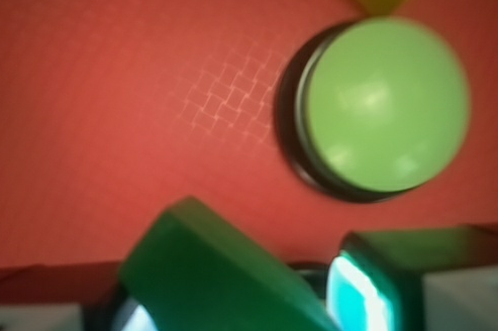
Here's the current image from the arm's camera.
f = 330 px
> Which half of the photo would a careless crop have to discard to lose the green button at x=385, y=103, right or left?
right
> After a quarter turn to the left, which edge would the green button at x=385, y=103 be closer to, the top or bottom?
top
